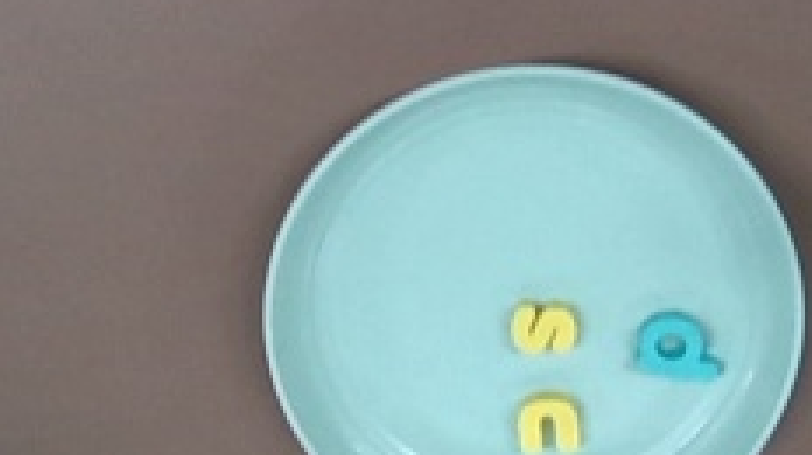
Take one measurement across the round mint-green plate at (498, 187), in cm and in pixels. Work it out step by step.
True size ≈ 19.6 cm
Edge pixels: (267, 315), (803, 315)
Size in pixels = 803 - 267 = 536 px
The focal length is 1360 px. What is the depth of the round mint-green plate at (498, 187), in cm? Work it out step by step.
Depth = focal length × true size / size in pixels = 1360 × 19.6 / 536 = 49.7 cm
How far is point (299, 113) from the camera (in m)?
0.50
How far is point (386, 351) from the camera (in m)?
0.53
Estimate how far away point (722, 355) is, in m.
0.52
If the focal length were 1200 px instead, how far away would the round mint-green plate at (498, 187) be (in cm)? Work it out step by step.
Depth = focal length × true size / size in pixels = 1200 × 19.6 / 536 = 43.9 cm
